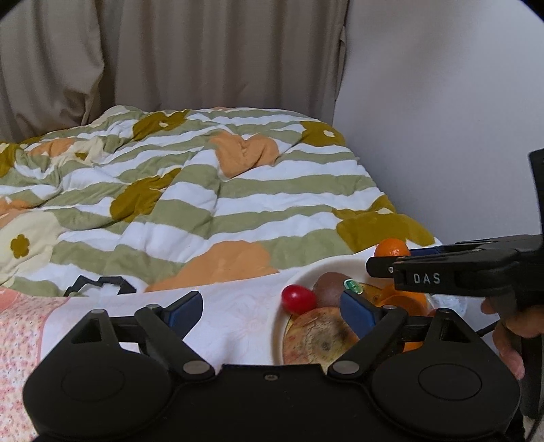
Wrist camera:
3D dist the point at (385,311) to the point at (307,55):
129.5 centimeters
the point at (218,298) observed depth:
26.9 centimeters
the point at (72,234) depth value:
48.7 centimeters
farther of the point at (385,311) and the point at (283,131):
the point at (283,131)
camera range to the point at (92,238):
49.5 centimeters
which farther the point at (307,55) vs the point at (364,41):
the point at (307,55)
